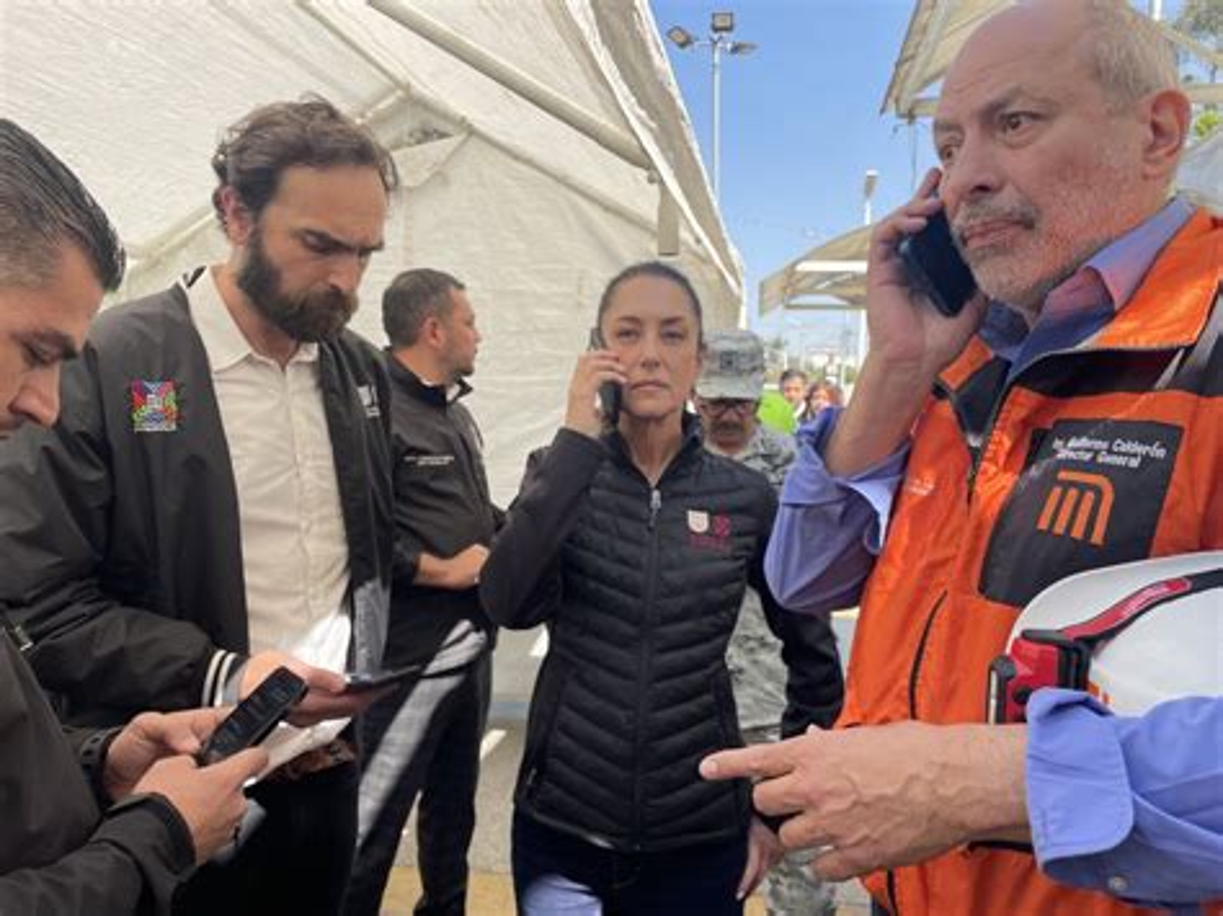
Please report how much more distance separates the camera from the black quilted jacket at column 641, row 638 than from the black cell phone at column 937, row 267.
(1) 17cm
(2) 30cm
2
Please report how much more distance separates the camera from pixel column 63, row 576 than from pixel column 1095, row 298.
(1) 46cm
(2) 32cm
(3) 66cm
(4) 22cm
2
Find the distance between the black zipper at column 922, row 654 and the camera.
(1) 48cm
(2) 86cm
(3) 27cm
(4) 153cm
2
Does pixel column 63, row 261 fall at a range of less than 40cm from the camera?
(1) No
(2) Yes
1
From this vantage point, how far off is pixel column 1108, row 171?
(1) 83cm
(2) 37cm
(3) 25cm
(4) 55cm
1
